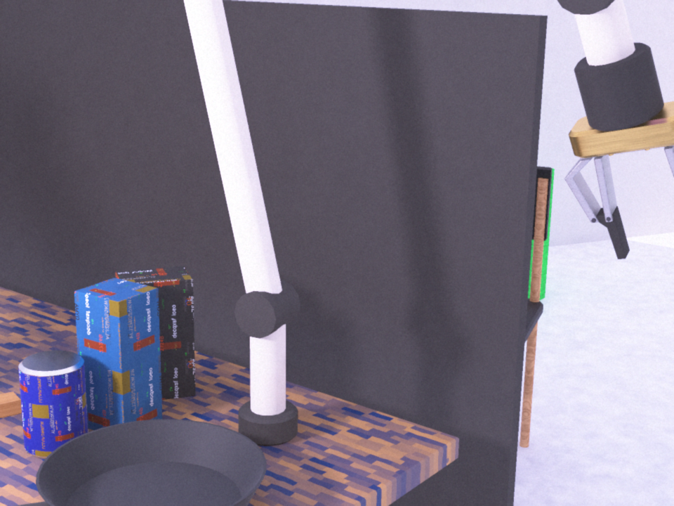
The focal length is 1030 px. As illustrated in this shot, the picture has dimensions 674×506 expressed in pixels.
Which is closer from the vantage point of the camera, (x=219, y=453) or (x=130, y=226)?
(x=219, y=453)

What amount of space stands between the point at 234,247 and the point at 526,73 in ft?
1.89

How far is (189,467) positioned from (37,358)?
22.2 cm

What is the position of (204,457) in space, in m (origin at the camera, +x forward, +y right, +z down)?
(1.187, -0.152, 0.234)

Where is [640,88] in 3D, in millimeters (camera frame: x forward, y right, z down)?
(914, 269, -145)

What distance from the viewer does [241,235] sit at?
119.8 centimetres

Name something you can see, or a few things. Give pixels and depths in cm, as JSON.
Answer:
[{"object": "box", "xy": [119, 351], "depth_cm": 122.0}]

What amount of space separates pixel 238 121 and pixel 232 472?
396 millimetres

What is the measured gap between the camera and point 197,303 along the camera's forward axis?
1.70 meters

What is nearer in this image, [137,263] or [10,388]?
[10,388]

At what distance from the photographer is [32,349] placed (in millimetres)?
1538

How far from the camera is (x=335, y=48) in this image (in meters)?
1.42

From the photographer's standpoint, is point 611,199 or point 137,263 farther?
point 137,263

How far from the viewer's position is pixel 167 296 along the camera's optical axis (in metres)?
1.33

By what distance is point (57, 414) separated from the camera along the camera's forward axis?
1.19m

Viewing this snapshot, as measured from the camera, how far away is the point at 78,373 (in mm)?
1196

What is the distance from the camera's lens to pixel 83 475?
1145mm

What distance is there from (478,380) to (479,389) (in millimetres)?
13
